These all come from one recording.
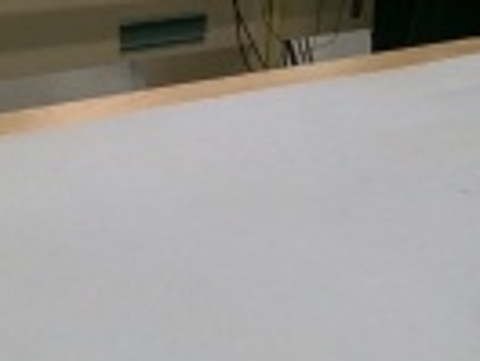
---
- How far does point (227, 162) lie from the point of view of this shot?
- Somewhere near 17.9 inches.
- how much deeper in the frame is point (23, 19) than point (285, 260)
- It's 46.3 inches deeper.
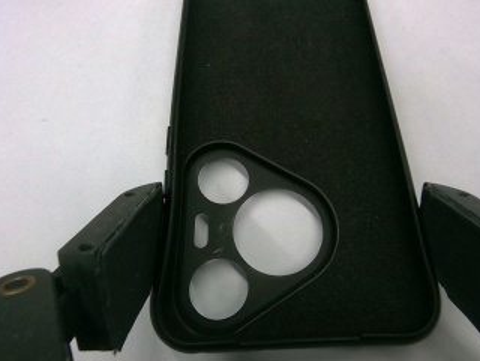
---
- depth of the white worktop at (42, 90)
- Looks like 5.7 inches.
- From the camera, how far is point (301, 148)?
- Around 4.1 inches.
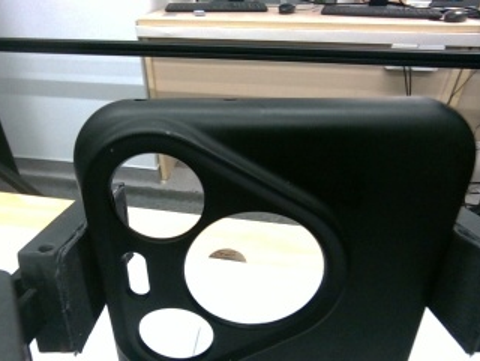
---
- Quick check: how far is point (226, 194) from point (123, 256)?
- approx 1.1 inches
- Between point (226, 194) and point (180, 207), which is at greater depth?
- It's point (180, 207).
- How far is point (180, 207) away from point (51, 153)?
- It comes to 29.1 inches.
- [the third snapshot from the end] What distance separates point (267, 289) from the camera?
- 13.0 inches or so.
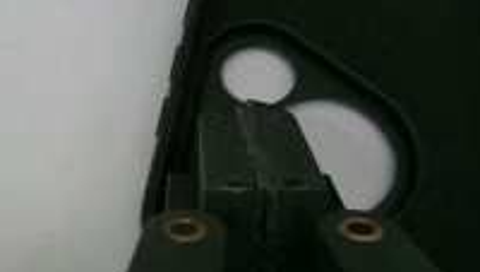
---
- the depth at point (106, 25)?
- It's 5.1 inches away.
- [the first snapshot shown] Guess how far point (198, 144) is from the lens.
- Looks like 18.9 inches.
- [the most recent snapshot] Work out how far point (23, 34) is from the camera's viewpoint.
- Somewhere near 5.0 inches.
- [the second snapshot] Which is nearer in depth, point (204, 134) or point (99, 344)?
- Point (99, 344) is nearer.
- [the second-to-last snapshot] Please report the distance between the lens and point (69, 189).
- 61.2 inches from the camera.
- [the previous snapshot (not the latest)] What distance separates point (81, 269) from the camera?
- It's 2.9 inches away.
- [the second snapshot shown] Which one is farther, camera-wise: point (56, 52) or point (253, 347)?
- Point (56, 52) is deeper.
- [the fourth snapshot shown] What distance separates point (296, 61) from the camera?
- It's roughly 5.1 inches from the lens.
